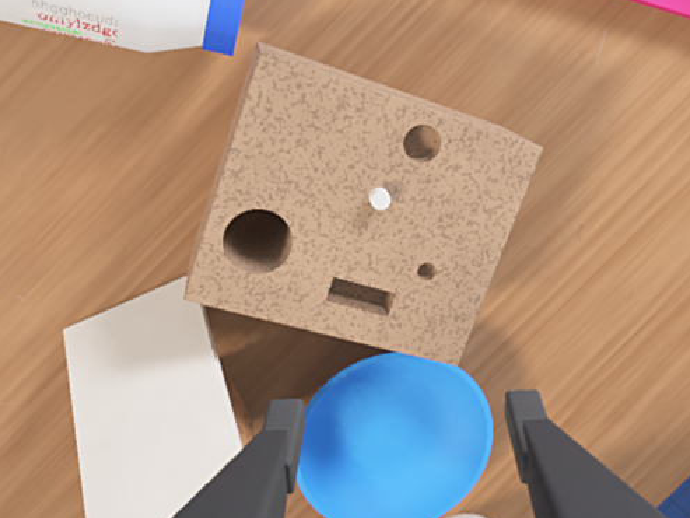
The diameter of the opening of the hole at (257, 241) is 2.9 cm.
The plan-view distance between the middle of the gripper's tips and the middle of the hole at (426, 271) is 5.4 cm.
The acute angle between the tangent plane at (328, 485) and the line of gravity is 42 deg.
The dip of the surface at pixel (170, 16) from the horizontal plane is 24 deg.
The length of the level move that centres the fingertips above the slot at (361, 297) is 4.3 cm.
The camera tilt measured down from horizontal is 70 deg.
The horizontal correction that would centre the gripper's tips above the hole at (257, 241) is 3.0 cm.
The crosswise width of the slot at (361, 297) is 1.2 cm.
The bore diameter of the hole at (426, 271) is 0.9 cm.
